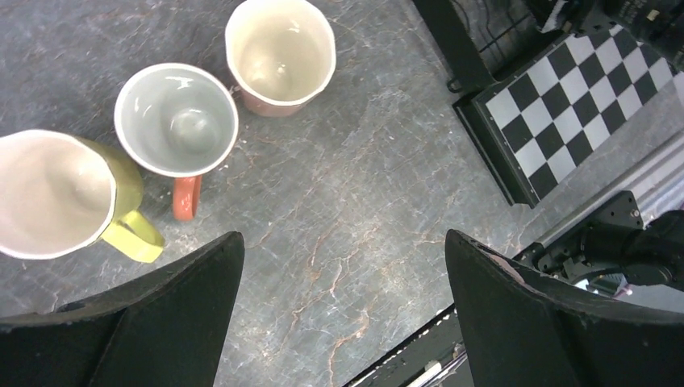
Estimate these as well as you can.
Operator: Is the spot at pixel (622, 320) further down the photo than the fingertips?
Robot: yes
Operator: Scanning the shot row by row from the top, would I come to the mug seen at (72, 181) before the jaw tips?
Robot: yes
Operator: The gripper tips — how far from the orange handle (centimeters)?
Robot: roughly 17.6 centimetres
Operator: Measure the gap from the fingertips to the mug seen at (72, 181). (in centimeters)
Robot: roughly 29.0 centimetres
